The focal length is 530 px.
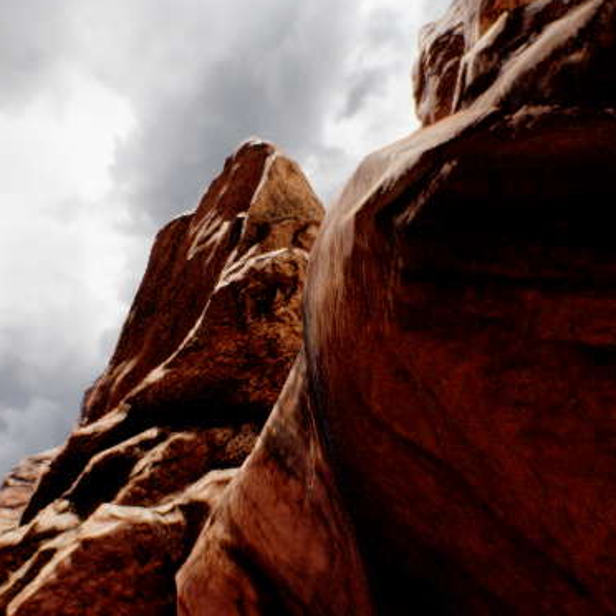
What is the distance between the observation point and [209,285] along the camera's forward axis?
20637 mm

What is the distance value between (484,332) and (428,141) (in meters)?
1.84

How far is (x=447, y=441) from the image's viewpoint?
10.2 feet

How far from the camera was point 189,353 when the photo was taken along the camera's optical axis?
15.8 meters

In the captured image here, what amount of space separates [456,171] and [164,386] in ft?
44.5

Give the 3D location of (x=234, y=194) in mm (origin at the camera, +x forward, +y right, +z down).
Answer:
(22532, -3194, -4778)

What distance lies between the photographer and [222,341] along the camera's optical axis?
15825mm

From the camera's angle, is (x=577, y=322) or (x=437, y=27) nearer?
(x=577, y=322)

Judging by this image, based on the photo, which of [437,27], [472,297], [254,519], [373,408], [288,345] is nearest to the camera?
[472,297]

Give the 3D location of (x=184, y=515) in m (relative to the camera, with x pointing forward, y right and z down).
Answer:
(11.24, -2.71, 4.54)

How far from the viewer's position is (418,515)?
3.49 metres

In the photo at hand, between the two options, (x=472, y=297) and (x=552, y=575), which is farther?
(x=472, y=297)

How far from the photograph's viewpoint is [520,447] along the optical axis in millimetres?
2537

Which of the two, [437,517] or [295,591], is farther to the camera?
[295,591]

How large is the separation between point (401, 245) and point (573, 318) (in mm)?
1068

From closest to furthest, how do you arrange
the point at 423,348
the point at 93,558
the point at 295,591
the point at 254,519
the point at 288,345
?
the point at 423,348
the point at 295,591
the point at 254,519
the point at 93,558
the point at 288,345

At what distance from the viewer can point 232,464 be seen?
13307 mm

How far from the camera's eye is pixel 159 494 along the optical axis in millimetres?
12663

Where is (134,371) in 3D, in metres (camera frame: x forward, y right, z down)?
(21.82, -7.33, 2.71)

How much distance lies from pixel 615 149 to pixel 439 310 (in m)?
1.25

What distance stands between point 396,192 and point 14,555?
1326 centimetres

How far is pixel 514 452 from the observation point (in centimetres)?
258

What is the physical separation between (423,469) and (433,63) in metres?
34.3
